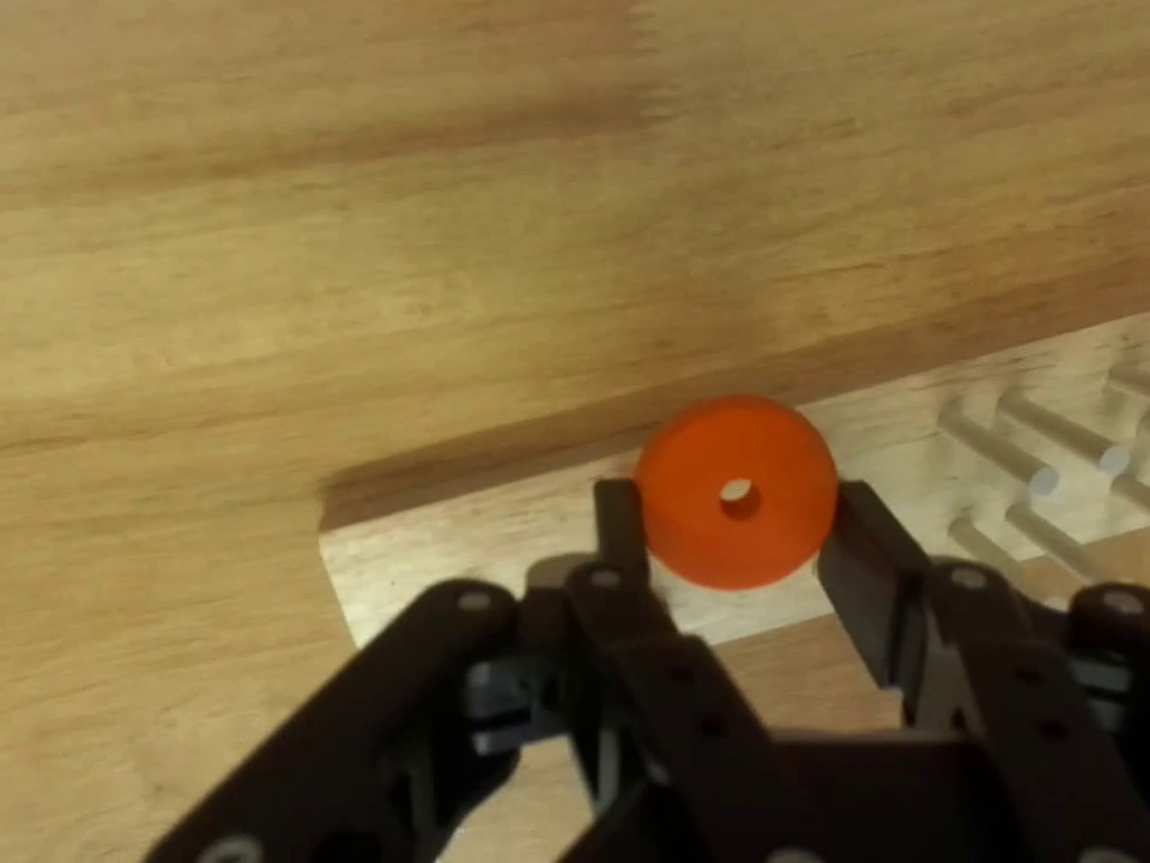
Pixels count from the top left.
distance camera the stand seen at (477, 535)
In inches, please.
It's 7.6in away.

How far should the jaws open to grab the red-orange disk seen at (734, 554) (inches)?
roughly 1.4in

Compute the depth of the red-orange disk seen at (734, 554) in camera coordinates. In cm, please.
Somewhere near 15.5cm.

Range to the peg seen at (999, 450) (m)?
The peg seen at (999, 450) sits about 0.182m away.

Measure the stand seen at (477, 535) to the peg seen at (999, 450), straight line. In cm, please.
roughly 11.2cm

